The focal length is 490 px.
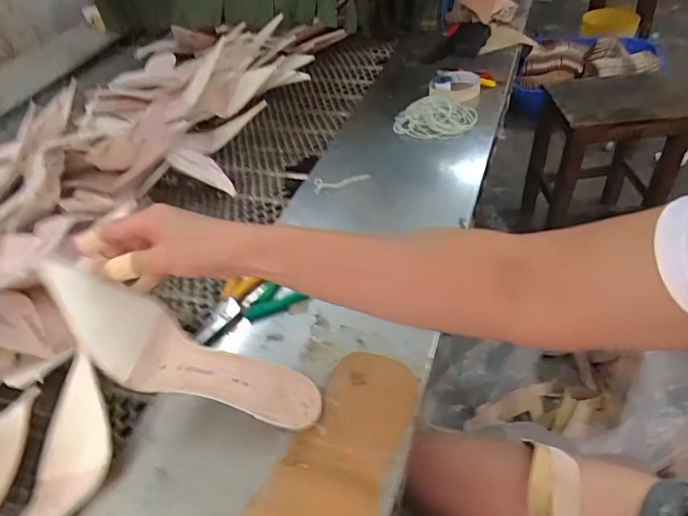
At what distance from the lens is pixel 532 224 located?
169.2cm

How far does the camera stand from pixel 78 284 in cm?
40.3

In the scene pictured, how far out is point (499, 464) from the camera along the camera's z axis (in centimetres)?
52.8

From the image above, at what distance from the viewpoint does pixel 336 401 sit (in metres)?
0.432

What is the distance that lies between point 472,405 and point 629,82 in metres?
0.961

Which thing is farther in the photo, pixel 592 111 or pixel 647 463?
pixel 592 111

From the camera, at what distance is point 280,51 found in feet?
3.130

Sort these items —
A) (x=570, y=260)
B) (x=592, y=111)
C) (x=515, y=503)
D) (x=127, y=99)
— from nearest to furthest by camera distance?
1. (x=570, y=260)
2. (x=515, y=503)
3. (x=127, y=99)
4. (x=592, y=111)

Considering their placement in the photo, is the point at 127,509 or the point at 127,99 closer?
the point at 127,509

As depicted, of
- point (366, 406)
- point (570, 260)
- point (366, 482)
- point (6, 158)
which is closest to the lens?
point (570, 260)

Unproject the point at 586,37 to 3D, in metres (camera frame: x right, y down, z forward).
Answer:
(0.997, -0.908, 2.005)

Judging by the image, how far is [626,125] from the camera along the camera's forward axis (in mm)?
1155

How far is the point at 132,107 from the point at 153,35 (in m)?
0.476

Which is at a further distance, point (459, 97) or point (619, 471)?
point (459, 97)

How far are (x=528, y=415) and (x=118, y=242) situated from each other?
0.949 meters

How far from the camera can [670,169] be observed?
1205mm

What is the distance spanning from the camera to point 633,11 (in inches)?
86.58

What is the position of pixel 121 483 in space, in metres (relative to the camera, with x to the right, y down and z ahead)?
(-0.185, 0.187, 0.403)

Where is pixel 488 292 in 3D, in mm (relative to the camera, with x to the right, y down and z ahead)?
(99, 24, 335)

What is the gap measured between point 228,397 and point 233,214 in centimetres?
31.5

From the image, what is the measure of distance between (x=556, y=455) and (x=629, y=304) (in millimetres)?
298

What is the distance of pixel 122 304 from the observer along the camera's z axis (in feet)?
1.373

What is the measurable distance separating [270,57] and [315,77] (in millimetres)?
95
